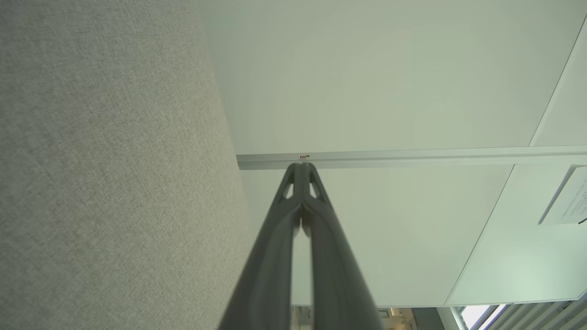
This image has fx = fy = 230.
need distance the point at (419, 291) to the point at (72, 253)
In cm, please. Roughly 142.1 cm in a straight line.
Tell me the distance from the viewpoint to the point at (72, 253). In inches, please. 5.3 in.
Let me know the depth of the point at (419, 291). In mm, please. The depth is 1127 mm.
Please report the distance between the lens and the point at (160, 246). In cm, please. About 21.2 cm.
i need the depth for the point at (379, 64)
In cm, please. That's 61.1 cm.
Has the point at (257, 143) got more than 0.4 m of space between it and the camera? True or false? True
